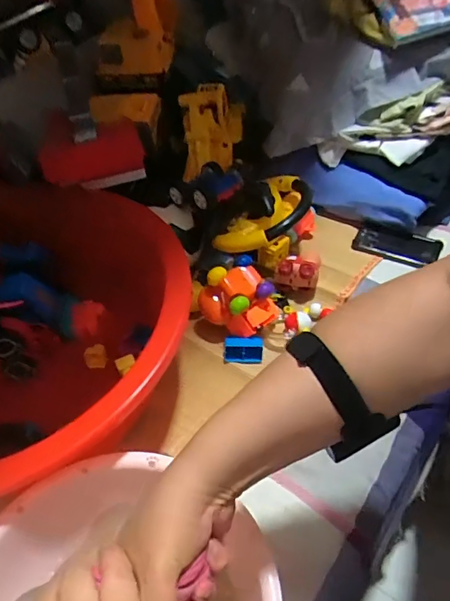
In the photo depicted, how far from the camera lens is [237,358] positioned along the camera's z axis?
70.1 cm

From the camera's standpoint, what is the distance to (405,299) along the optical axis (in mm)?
345

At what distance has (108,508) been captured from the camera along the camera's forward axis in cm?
51.7

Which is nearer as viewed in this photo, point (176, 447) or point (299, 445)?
point (299, 445)

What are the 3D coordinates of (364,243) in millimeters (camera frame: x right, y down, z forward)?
(250, -100, 846)

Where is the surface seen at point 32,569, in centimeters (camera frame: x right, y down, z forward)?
(-21.3, 29.6, 48.1)

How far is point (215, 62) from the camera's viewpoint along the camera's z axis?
3.727ft

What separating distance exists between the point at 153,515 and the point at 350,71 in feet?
2.71

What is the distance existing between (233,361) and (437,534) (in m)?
0.79

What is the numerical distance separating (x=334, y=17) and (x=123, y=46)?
0.57 metres

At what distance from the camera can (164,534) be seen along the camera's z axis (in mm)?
325

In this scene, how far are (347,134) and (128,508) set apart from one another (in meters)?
0.71

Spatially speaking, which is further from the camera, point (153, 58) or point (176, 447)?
point (153, 58)

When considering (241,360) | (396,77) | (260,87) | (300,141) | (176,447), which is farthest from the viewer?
(260,87)

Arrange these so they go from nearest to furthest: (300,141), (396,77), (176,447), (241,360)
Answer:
(176,447) → (241,360) → (396,77) → (300,141)

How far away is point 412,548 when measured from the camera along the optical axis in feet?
3.18

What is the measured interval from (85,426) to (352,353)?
0.977 feet

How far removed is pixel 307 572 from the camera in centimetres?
52.3

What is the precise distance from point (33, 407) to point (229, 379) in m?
0.31

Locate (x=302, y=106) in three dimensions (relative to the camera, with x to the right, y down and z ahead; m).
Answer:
(0.145, -0.359, 0.899)

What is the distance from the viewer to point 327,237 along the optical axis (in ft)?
2.88

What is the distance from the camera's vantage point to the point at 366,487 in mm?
594

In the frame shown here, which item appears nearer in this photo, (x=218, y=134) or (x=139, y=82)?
(x=218, y=134)
